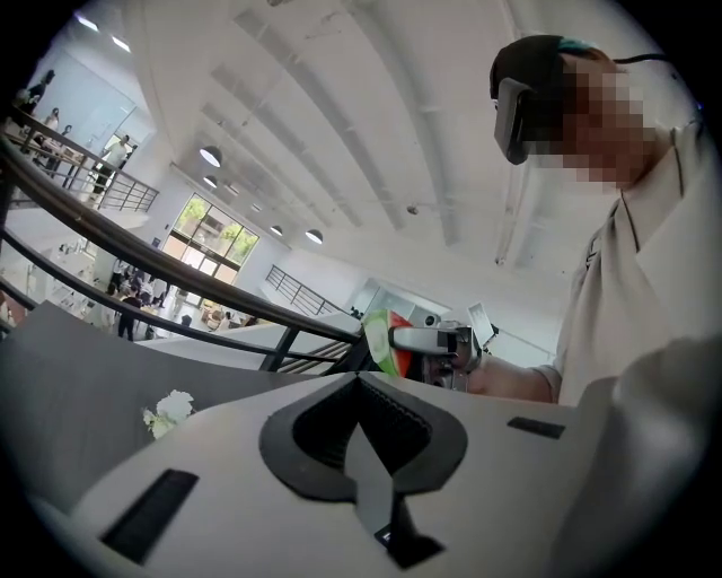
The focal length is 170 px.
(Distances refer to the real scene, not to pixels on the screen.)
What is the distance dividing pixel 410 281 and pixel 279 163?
4.537 m

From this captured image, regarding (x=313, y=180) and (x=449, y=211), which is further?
(x=313, y=180)

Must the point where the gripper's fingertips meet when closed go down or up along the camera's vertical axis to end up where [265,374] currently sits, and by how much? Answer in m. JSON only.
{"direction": "down", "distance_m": 0.306}

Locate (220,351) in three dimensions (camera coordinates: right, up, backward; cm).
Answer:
(-153.4, -70.3, -153.4)

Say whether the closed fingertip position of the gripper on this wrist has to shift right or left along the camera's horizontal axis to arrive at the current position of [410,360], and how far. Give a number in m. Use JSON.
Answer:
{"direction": "right", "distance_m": 0.058}

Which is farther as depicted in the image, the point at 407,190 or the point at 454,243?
the point at 454,243

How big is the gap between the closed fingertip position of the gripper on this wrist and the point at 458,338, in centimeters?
16.3

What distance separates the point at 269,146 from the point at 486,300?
5924mm

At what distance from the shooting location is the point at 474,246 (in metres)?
3.161

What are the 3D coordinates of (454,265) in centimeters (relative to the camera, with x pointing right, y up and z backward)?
(213.0, 50.8, -350.4)

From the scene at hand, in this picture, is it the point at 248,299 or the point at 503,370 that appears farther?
the point at 248,299

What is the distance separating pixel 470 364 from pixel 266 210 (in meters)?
7.195

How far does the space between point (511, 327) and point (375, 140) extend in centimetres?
409.6

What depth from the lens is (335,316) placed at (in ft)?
10.012

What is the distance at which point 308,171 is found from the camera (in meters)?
3.494

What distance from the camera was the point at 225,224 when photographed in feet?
17.105

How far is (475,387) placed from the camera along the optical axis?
0.711ft

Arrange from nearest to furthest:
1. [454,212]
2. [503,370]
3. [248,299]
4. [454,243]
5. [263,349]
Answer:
[503,370]
[248,299]
[263,349]
[454,212]
[454,243]

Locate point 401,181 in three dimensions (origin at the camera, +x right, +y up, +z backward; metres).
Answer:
(0.808, 2.045, -2.886)

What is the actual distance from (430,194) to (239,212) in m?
6.201

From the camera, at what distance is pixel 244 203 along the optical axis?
507.5 centimetres

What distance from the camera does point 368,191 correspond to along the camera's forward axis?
359.7 cm

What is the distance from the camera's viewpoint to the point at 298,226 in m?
6.610

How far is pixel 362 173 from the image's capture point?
295.0cm

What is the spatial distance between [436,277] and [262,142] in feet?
17.165

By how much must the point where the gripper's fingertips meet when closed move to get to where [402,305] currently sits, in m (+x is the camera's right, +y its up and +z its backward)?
(1.385, -0.483, -5.227)

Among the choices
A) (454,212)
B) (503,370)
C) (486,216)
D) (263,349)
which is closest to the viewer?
(503,370)
